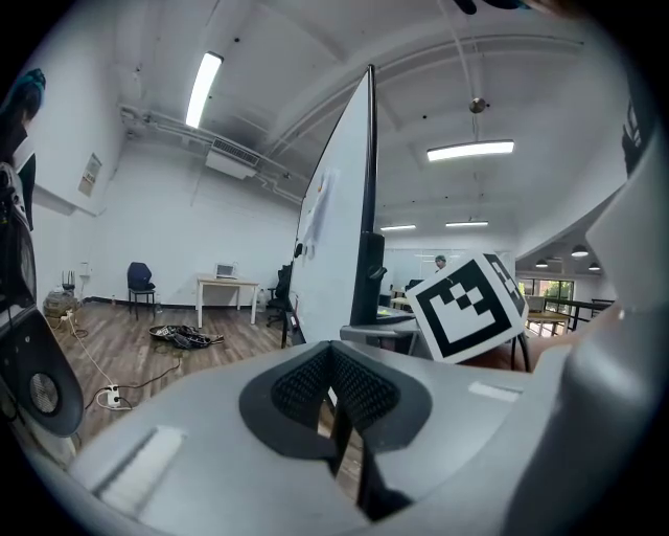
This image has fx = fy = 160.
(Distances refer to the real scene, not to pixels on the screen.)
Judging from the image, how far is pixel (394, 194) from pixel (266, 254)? approximately 400 cm
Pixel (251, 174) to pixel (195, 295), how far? approximately 263 cm
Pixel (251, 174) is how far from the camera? approximately 267 cm
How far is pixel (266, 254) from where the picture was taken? approximately 359 cm
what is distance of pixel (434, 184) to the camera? approximately 347 cm
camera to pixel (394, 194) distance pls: approximately 432 cm
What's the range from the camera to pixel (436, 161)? approximately 266 cm
